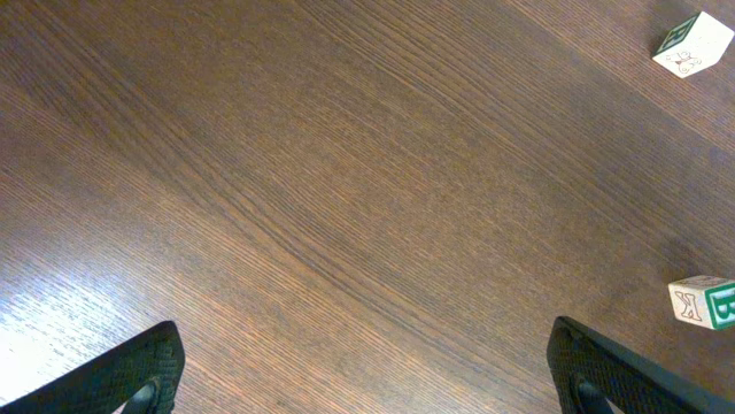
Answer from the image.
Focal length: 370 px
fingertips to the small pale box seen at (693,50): Right: 25 centimetres; up: 6 centimetres; forward: 24 centimetres.
